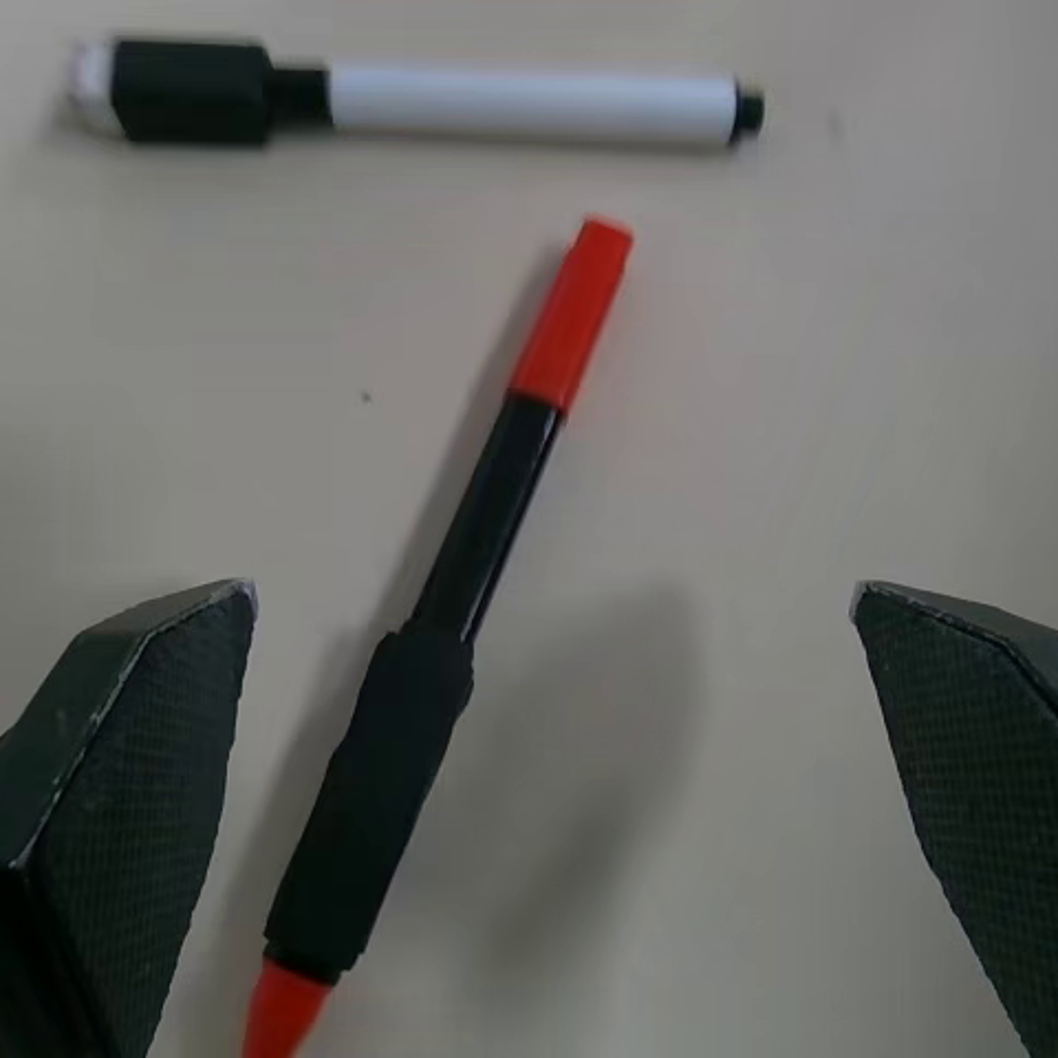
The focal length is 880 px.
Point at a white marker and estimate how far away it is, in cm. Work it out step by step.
Location: (137, 89)
Edge pixels: (71, 89), (762, 107)
Size in pixels = sqrt((762 - 71)^2 + (107 - 89)^2) = 691 px
Physical size: about 10.7 cm
Depth = focal length * physical size / size in pixels = 880 * 10.7 / 691 = 13.6 cm
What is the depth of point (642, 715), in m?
0.119
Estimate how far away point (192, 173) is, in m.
0.139
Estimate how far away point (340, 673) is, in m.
0.120
